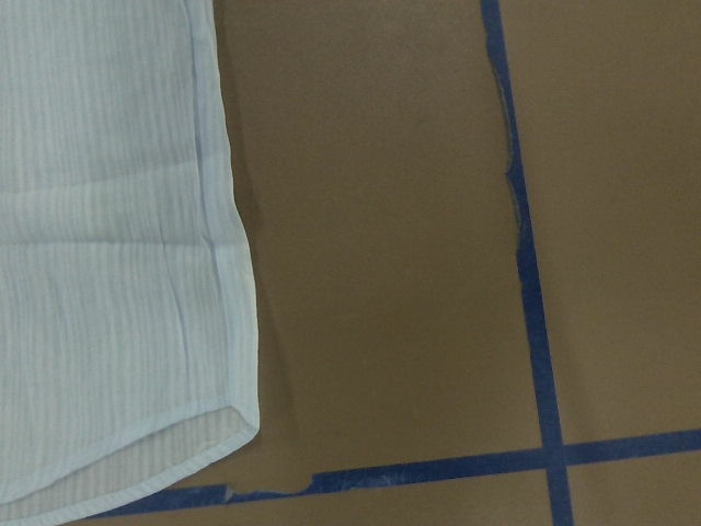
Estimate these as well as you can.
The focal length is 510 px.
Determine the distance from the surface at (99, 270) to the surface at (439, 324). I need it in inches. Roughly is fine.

Around 7 inches, point to point.

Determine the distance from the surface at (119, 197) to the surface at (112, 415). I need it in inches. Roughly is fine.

Around 4 inches, point to point.

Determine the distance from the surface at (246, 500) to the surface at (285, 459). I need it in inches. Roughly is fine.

Around 1 inch, point to point.

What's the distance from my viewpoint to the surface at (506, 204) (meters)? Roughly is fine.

Around 0.26 meters.

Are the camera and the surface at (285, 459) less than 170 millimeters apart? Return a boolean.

False

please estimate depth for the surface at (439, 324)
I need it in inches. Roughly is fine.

It's about 10 inches away.

